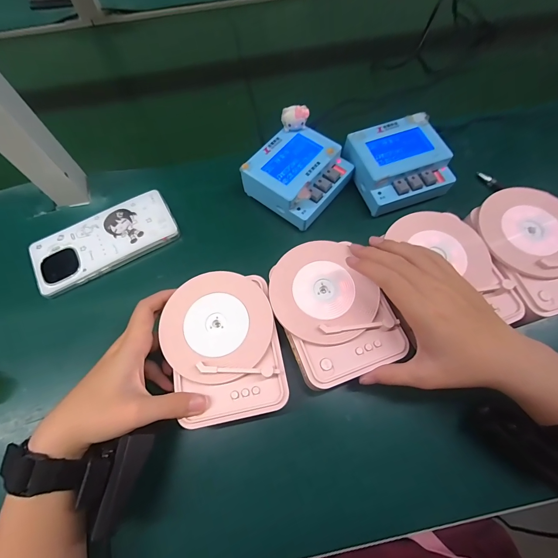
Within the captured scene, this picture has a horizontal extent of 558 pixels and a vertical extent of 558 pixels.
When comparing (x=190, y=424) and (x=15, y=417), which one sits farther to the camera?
(x=15, y=417)

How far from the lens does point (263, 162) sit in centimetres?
34.4

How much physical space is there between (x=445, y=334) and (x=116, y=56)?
805mm

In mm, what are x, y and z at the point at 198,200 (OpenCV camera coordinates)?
(-104, -100, 379)

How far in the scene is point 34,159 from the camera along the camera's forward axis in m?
0.31

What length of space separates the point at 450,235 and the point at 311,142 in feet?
0.62

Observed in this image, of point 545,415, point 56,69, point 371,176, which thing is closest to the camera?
point 545,415

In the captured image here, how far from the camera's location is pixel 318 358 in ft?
0.85

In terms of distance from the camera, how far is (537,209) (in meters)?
0.30

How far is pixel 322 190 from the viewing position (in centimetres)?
34.3

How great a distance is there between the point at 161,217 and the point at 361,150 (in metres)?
0.25

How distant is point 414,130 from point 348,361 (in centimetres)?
29.3

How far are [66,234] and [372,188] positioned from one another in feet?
1.21

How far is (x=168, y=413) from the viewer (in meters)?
0.23

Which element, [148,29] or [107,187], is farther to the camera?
[148,29]

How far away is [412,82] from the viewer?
50.3 cm

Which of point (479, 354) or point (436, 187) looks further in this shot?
point (436, 187)

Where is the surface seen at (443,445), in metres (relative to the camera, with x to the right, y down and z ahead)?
(0.151, 0.153, 0.271)

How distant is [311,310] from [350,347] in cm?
4.8

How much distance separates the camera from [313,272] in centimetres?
28.5

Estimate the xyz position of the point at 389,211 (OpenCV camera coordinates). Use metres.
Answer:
(0.133, -0.082, 0.356)

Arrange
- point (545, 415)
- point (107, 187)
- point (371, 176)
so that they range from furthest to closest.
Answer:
1. point (107, 187)
2. point (371, 176)
3. point (545, 415)

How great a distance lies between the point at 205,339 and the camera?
0.26 meters
